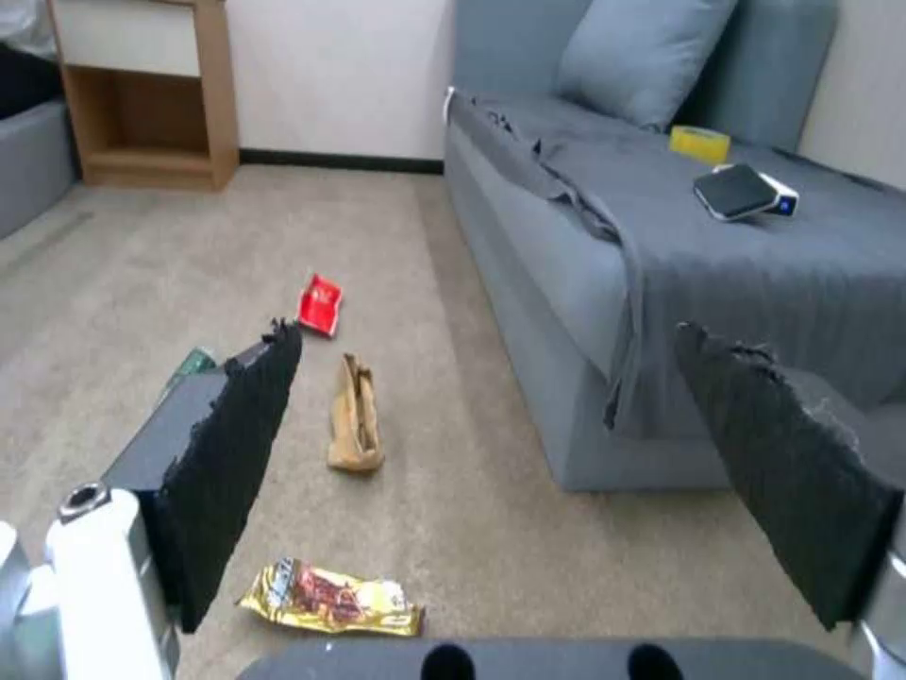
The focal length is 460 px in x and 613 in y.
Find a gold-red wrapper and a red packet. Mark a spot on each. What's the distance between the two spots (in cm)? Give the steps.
Gold-red wrapper: at (293, 593), depth: about 51.7 cm
Red packet: at (319, 303), depth: about 97.2 cm
Gap in the image plane: about 29.3 cm
Depth gap = 97.2 - 51.7 = 45.5 cm
Straight-line distance = sqrt(gap in the image plane^2 + depth gap^2) = sqrt(29.3^2 + 45.5^2) = 54.1 cm
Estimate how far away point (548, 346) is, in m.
0.716
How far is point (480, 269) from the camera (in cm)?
118.3
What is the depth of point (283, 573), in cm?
52.1
